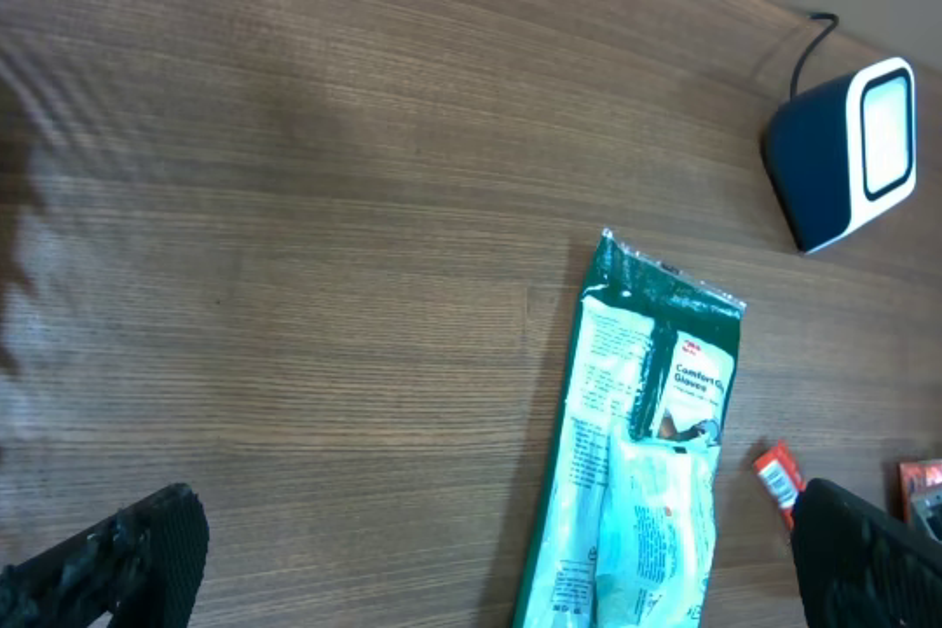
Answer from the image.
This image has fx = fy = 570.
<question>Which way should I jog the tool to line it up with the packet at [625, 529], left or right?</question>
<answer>Right</answer>
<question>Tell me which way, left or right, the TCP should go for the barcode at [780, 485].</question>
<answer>Right</answer>
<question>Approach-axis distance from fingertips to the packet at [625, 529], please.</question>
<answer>16.1 centimetres</answer>
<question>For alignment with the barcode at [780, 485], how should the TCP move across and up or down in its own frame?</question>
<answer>20.2 centimetres right and 21.8 centimetres down</answer>
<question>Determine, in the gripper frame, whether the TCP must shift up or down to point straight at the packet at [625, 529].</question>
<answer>Down</answer>
